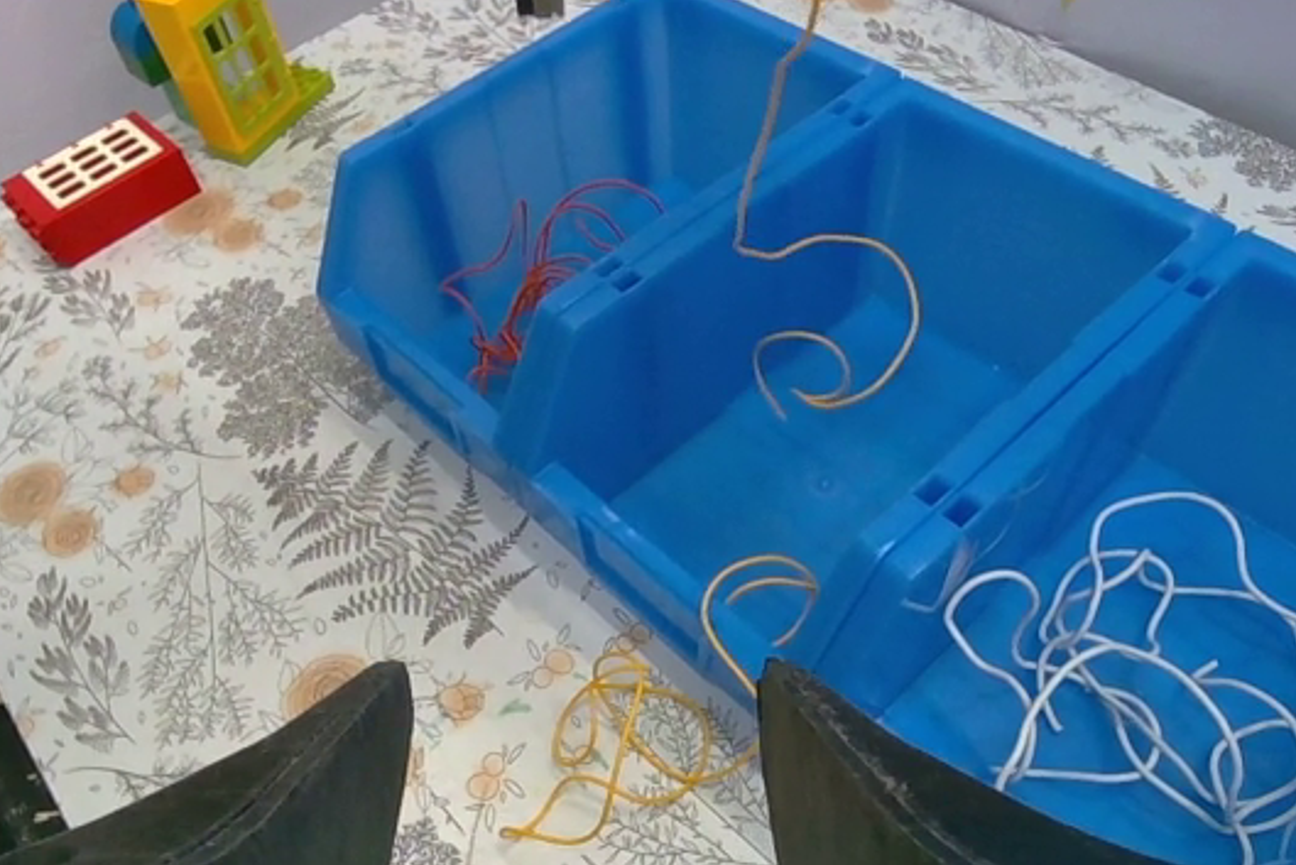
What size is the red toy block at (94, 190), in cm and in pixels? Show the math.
True size: about 10.0 cm
Opposite edges: (27, 229), (174, 146)
Size in the image = sqrt((174 - 27)^2 + (229 - 146)^2) = 169 px
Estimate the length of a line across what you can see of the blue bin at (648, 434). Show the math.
True size: about 24.6 cm
Opposite edges: (627, 596), (1006, 125)
Size in the image = sqrt((1006 - 627)^2 + (596 - 125)^2) = 605 px
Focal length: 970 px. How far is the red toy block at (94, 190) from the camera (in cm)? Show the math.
Distance = focal length * true size / size in the image = 970 * 10.0 / 169 = 57.4 cm
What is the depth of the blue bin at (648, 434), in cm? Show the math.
Distance = focal length * true size / size in the image = 970 * 24.6 / 605 = 39.4 cm
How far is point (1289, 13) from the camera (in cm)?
50.1
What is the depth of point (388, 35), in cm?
69.3
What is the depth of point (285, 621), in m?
0.433
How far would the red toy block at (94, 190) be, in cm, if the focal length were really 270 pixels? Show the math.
Distance = focal length * true size / size in the image = 270 * 10.0 / 169 = 16.0 cm
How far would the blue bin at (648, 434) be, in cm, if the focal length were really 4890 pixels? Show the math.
Distance = focal length * true size / size in the image = 4890 * 24.6 / 605 = 198.8 cm
